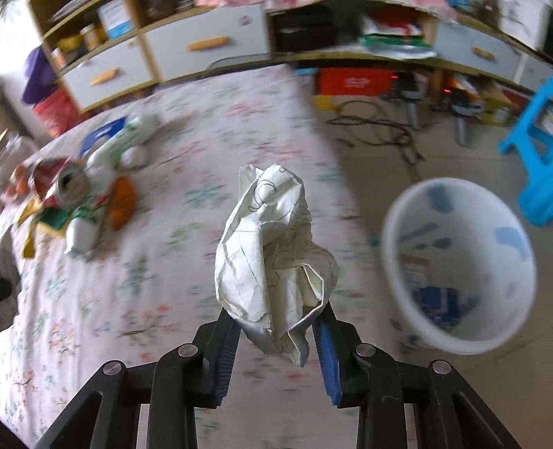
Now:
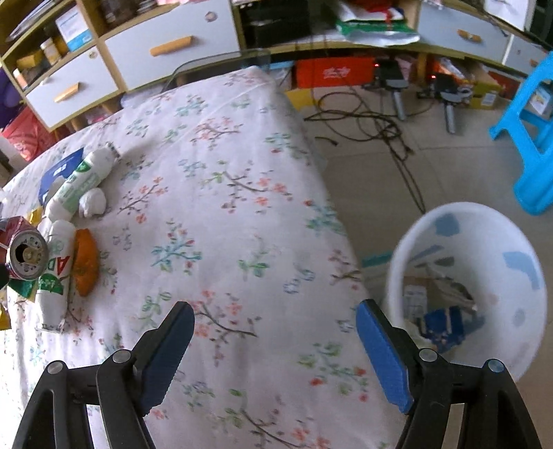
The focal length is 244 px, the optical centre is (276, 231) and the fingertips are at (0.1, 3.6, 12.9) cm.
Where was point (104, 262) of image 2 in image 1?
[138, 203]
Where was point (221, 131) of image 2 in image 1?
[254, 110]
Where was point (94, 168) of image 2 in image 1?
[140, 129]
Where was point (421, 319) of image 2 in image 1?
[419, 293]
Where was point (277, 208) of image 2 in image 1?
[296, 165]
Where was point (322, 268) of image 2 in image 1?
[329, 210]
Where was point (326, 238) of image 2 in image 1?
[335, 189]
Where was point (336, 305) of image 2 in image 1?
[337, 239]
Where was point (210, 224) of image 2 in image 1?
[239, 174]
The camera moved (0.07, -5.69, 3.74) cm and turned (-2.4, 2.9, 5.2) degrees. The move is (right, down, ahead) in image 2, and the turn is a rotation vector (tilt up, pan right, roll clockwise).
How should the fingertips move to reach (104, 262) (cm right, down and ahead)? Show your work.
Match in image 1: (138, 203)
Lens distortion: too large to triangulate
Depth by eye ≈ 19.0 cm
Right of the camera ≈ -16.5 cm
Down from the camera ≈ 3.0 cm
Offset = (right, down, depth) − fingertips = (-16.5, 3.0, 19.0) − (0.1, 3.6, 12.9) = (-16.6, -0.6, 6.1) cm
Would closing now pinch that exact spot? no
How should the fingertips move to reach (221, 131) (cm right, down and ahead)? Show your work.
Match in image 1: (254, 110)
Lens distortion: too large to triangulate
Depth by eye ≈ 24.6 cm
Right of the camera ≈ -5.9 cm
Down from the camera ≈ -10.9 cm
Offset = (right, down, depth) − fingertips = (-5.9, -10.9, 24.6) − (0.1, 3.6, 12.9) = (-6.0, -14.5, 11.7) cm
Would closing now pinch that exact spot? no
